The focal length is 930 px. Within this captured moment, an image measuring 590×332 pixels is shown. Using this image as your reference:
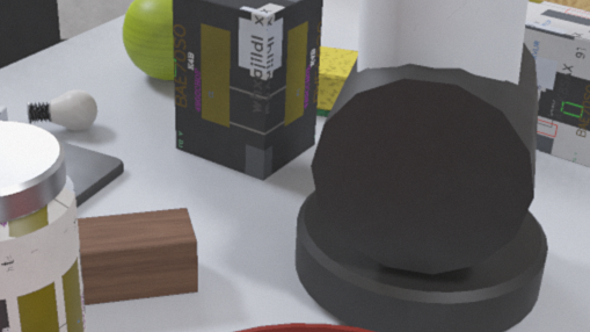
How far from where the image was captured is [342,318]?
0.51 m

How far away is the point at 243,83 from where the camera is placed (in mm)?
617

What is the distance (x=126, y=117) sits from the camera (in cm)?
72.1

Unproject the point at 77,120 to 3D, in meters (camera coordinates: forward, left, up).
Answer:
(0.681, 0.162, 0.034)

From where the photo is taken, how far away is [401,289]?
482mm

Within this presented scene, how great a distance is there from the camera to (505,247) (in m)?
0.52

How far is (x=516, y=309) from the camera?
19.80 inches

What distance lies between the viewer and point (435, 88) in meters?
0.44

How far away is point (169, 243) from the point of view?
509 millimetres

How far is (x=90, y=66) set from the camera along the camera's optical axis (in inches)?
31.71
